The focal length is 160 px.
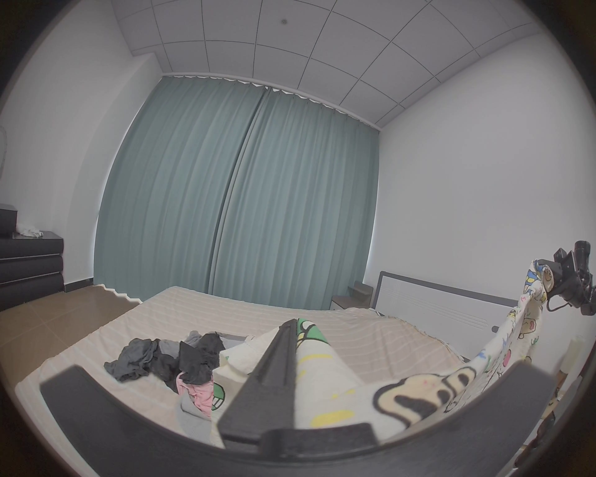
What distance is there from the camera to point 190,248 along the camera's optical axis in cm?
140.6

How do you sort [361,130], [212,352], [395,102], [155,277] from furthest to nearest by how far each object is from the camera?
[361,130] > [395,102] > [155,277] > [212,352]

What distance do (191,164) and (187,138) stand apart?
350mm

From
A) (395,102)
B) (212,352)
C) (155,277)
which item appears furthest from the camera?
(395,102)

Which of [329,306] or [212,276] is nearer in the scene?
[212,276]

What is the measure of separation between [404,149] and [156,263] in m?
3.029

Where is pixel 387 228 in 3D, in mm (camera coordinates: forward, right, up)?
(1691, 1024, 119)

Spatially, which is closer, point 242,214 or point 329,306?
point 242,214

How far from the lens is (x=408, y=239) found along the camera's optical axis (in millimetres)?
1370

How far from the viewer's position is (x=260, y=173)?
1.587 m

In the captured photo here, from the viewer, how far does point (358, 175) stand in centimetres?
189.6

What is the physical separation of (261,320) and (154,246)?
1345 mm

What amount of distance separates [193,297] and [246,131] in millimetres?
1748

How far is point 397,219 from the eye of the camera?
1564mm

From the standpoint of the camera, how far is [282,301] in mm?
1633

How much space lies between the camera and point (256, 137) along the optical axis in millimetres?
1580

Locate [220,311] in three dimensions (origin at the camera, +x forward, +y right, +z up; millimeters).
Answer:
(1000, -538, -509)

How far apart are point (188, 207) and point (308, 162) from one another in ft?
4.494

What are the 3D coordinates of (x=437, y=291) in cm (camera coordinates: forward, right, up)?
(94.3, 106.3, -40.0)

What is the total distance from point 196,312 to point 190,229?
0.879m

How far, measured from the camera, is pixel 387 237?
1.664m

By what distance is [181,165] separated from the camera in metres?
1.370

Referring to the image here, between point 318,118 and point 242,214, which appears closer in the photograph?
point 242,214
